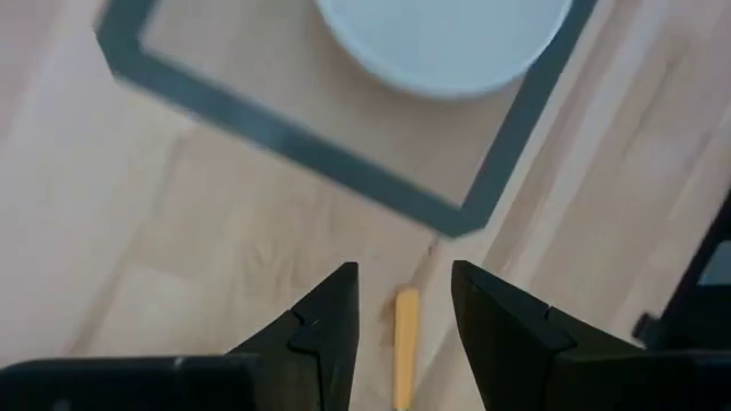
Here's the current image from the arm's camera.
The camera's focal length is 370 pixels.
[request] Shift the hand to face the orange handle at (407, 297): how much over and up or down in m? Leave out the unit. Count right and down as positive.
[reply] (0.019, 0.104)
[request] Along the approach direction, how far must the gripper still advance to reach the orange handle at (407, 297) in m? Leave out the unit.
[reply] 0.145
